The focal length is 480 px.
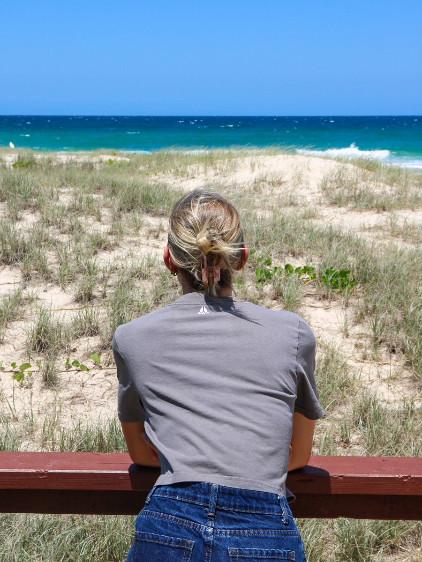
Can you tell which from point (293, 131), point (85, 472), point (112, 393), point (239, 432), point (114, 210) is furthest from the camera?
point (293, 131)

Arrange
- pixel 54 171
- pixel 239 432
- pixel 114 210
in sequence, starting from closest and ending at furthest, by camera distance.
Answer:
pixel 239 432 → pixel 114 210 → pixel 54 171

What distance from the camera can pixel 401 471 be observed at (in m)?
1.37

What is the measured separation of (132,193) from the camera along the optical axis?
21.4ft

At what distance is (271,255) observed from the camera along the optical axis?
505cm

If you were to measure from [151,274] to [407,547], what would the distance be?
3.11 m

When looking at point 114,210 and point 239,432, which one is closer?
point 239,432

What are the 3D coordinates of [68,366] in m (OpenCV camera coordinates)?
(-1.02, 0.61, 3.41)

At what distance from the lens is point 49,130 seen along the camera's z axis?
186 ft

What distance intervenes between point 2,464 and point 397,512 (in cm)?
119

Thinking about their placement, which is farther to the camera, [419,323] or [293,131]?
[293,131]

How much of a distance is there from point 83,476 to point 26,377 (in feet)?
6.95

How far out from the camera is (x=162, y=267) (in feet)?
15.2

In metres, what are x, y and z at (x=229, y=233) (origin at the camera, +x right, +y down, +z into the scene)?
(0.05, -0.13, 1.35)

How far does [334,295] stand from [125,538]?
2.94 meters

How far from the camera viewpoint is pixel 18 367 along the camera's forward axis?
3381 millimetres

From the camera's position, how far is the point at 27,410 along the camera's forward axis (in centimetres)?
298

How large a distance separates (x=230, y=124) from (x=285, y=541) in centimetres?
8206

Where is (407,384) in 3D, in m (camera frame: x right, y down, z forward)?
(1.34, 0.71, 3.26)

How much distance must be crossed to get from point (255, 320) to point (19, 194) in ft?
18.9

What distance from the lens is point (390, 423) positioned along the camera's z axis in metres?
2.77

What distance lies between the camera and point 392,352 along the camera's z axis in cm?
359

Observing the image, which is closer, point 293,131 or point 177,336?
point 177,336
